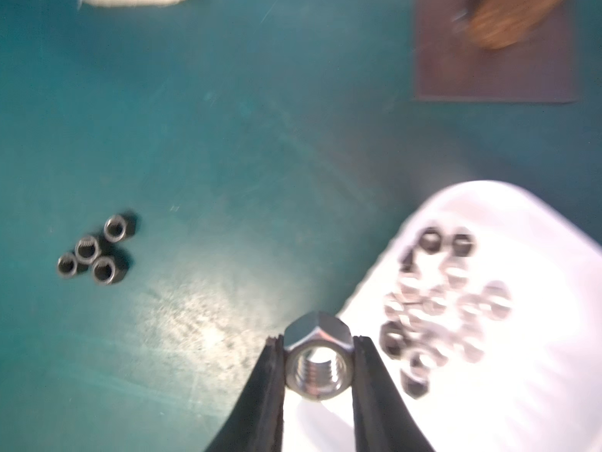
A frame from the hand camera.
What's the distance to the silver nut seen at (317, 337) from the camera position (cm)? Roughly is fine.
roughly 8 cm
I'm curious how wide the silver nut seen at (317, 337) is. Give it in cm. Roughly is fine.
roughly 2 cm
